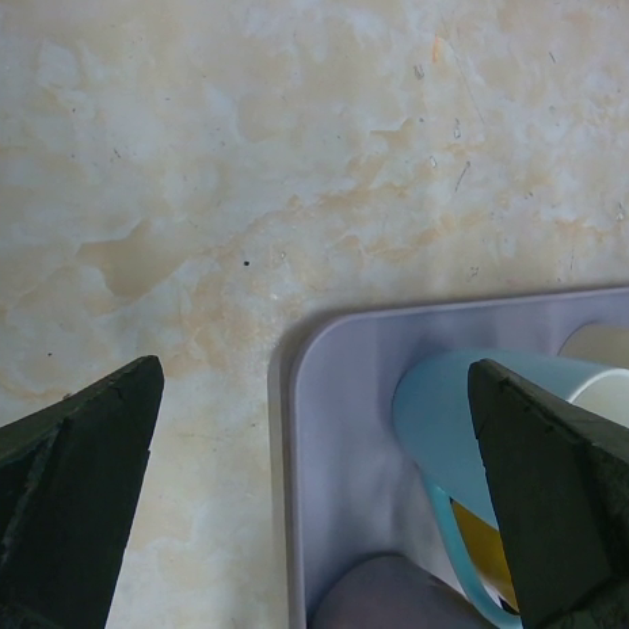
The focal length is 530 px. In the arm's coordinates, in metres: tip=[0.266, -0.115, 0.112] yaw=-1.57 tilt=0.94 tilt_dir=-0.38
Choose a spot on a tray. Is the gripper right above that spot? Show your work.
Tray: pixel (357, 506)
Spot straight below the gripper: (218, 342)
Error right in the picture ≈ 0.075 m
Error up in the picture ≈ -0.091 m
Picture right, in the arm's axes = (cos(yaw), sin(yaw)) = (cos(-1.57), sin(-1.57)) = (0.001, -1.000)
Picture up, in the arm's axes = (-sin(yaw), cos(yaw)) = (1.000, 0.001)
Move = error right × picture right + error up × picture up = 0.075 × (0.001, -1.000) + (-0.091) × (1.000, 0.001) = (-0.091, -0.075) m
Target = tip + move = (0.266, -0.115) + (-0.091, -0.075) = (0.175, -0.190) m
Distance to move = √((-0.091)² + (-0.075)²) = 0.118 m
Lined up (within 0.02 m)? 0.118 ≥ 0.02, so no
